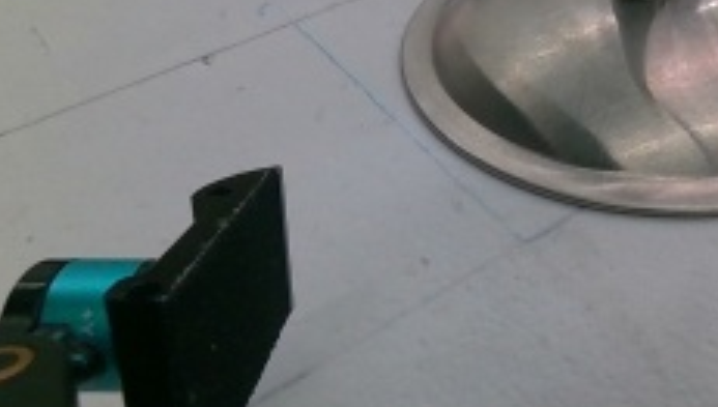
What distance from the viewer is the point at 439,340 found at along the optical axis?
0.141 metres

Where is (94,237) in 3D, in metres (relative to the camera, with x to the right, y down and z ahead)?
(-0.065, 0.008, 0.179)

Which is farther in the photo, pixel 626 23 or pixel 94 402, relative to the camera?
pixel 626 23

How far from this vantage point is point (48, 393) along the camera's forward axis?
6.5 cm

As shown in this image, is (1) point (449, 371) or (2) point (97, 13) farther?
(2) point (97, 13)

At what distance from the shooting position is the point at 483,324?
142 millimetres

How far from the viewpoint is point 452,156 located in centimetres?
18.0

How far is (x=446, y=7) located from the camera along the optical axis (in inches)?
8.91

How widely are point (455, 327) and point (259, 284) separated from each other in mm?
59

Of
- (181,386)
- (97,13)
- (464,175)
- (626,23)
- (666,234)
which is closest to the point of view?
(181,386)

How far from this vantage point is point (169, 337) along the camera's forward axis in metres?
0.072

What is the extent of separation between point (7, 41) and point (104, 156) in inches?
3.51

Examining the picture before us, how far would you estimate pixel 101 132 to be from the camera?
0.210 meters

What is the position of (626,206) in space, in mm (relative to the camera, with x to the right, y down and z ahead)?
(64, 1, 154)

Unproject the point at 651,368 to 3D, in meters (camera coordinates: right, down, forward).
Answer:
(0.058, 0.033, 0.127)

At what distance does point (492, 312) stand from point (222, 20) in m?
0.157

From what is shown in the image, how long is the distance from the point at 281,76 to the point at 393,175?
0.061 meters

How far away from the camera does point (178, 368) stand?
74mm

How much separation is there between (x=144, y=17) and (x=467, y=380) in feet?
0.620

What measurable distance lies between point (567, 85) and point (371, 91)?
58mm

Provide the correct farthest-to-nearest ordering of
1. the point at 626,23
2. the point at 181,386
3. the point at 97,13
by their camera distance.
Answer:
the point at 97,13 → the point at 626,23 → the point at 181,386

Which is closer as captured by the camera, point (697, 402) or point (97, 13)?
point (697, 402)

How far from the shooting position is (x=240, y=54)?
229mm
